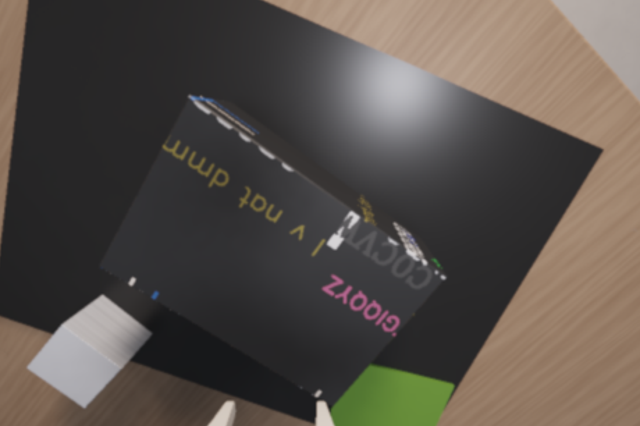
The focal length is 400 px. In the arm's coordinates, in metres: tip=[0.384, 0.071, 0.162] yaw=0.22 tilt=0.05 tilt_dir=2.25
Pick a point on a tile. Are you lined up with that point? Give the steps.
Tile: at (390, 414)
Spot straight below the gripper: (303, 286)
Error right in the picture ≈ 0.057 m
Error up in the picture ≈ -0.135 m
Picture right, in the arm's axes = (cos(yaw), sin(yaw)) = (cos(0.22), sin(0.22)) = (0.976, 0.218)
Picture up, in the arm's axes = (-sin(yaw), cos(yaw)) = (-0.218, 0.976)
Move = error right · picture right + error up · picture up = 0.057 · (0.976, 0.218) + (-0.135) · (-0.218, 0.976) = (0.085, -0.119) m
Goal = tip + move = (0.384, 0.071) + (0.085, -0.119) = (0.469, -0.048) m
Distance to move = √(0.085² + (-0.119)²) = 0.146 m
Lined up (within 0.02 m)? 0.146 ≥ 0.02, so no
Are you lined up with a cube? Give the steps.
Cube: at (89, 350)
Spot straight below the gripper: (303, 286)
Error right in the picture ≈ -0.137 m
Error up in the picture ≈ -0.055 m
Picture right, in the arm's axes = (cos(yaw), sin(yaw)) = (cos(0.22), sin(0.22)) = (0.976, 0.218)
Picture up, in the arm's axes = (-sin(yaw), cos(yaw)) = (-0.218, 0.976)
Move = error right · picture right + error up · picture up = -0.137 · (0.976, 0.218) + (-0.055) · (-0.218, 0.976) = (-0.122, -0.084) m
Goal = tip + move = (0.384, 0.071) + (-0.122, -0.084) = (0.262, -0.013) m
Distance to move = √((-0.122)² + (-0.084)²) = 0.148 m
Lined up (within 0.02 m)? 0.148 ≥ 0.02, so no
